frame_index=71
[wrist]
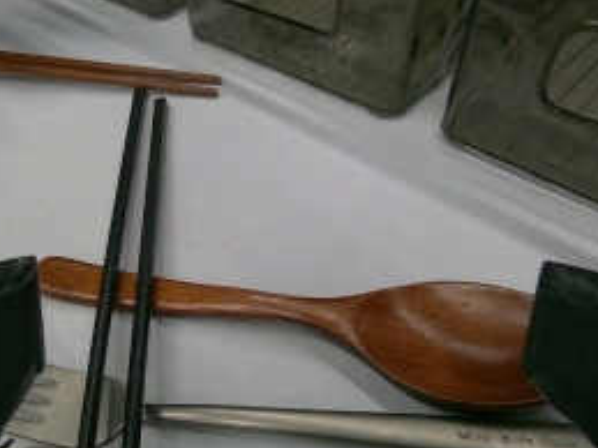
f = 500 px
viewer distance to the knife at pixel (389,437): 13.8 cm.
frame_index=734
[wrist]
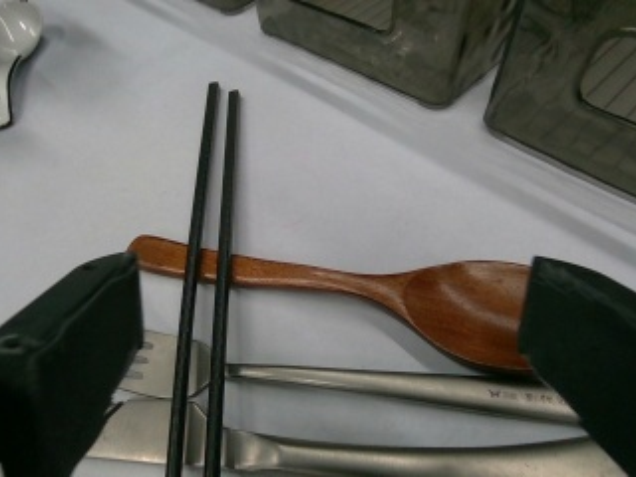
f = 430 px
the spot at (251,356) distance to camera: 15.7 cm.
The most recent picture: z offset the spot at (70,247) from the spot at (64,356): 13.7 cm.
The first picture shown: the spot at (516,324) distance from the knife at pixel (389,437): 4.9 cm.
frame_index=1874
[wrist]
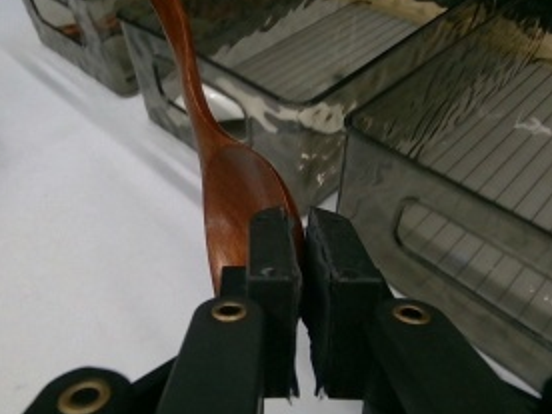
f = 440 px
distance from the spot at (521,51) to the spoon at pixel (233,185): 27.3 cm.
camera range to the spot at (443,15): 23.8 cm.
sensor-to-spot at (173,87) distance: 25.8 cm.
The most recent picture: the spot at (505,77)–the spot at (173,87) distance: 22.9 cm.
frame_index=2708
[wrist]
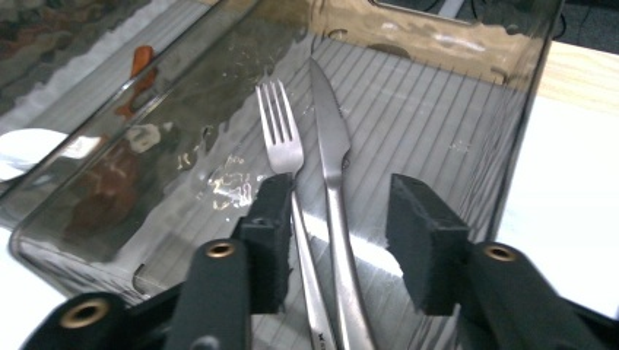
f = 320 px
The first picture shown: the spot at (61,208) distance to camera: 20.7 cm.
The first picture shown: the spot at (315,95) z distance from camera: 25.6 cm.
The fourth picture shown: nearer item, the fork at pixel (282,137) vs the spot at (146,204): The spot at (146,204).
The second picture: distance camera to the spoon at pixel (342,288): 16.1 cm.
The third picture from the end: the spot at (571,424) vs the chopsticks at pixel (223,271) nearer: The spot at (571,424).
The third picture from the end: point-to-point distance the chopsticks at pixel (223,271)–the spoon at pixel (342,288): 4.8 cm.
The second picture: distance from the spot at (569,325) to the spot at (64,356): 8.5 cm.
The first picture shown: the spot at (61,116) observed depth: 25.5 cm.
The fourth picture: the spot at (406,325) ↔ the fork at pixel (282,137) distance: 13.6 cm.
